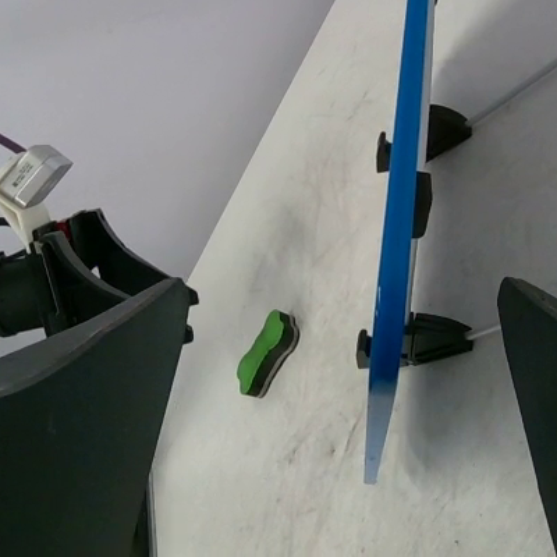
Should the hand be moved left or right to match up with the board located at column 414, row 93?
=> right
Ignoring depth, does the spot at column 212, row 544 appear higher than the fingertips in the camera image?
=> no
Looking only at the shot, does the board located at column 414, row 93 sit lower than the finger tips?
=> no
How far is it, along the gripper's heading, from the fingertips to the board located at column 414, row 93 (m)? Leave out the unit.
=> 0.030
